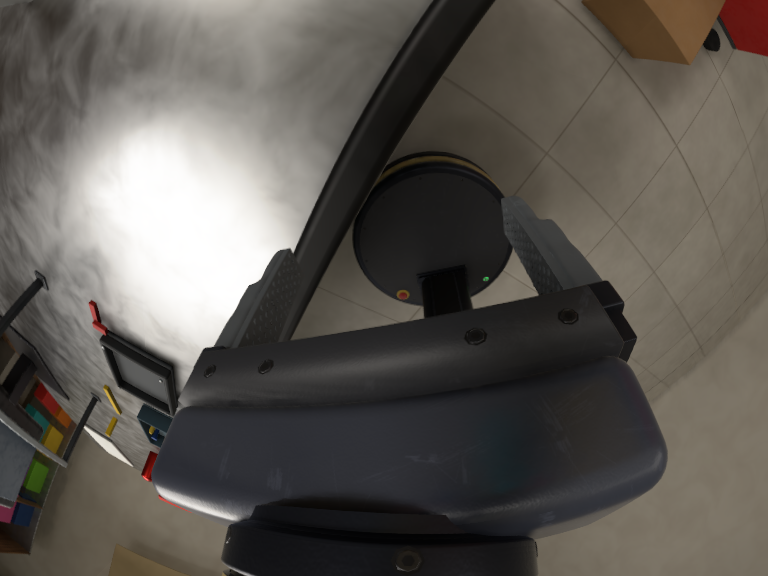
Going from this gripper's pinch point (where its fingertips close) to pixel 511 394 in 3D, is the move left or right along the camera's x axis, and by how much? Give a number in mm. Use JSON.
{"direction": "right", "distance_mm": 16}

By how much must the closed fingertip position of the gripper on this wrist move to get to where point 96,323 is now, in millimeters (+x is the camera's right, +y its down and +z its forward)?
(-419, 76, 148)

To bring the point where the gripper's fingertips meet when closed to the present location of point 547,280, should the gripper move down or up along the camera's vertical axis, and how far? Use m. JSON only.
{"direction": "down", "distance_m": 0.023}

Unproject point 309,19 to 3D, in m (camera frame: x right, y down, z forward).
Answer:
(-0.044, -0.159, 0.129)

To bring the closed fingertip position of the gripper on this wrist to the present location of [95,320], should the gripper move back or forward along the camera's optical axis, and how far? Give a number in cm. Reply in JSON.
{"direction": "forward", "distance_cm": 14.9}

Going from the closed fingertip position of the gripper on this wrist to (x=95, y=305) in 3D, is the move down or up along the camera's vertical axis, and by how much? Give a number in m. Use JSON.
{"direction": "down", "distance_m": 0.049}

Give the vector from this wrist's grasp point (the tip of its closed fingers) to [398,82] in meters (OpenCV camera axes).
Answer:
(0.003, -0.090, -0.008)

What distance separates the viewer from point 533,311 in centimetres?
6.1

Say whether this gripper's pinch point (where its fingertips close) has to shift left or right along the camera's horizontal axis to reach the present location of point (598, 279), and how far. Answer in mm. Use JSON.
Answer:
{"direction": "right", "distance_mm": 59}

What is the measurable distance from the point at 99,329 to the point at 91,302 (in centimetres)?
4.3

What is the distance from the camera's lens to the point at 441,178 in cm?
89.1

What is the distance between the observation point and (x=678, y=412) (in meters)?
1.95

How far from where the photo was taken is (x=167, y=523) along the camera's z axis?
7.427 feet

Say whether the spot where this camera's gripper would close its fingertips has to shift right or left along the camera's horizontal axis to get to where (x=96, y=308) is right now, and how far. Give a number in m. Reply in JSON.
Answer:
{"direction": "left", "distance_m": 0.407}

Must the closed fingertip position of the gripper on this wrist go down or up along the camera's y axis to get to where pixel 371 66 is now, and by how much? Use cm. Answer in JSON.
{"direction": "up", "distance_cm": 10.6}

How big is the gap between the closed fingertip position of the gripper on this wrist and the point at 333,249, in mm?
79

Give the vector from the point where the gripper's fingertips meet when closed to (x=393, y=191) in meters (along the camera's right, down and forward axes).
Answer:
(0.024, -0.276, 0.773)

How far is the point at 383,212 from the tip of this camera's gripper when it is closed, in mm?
850
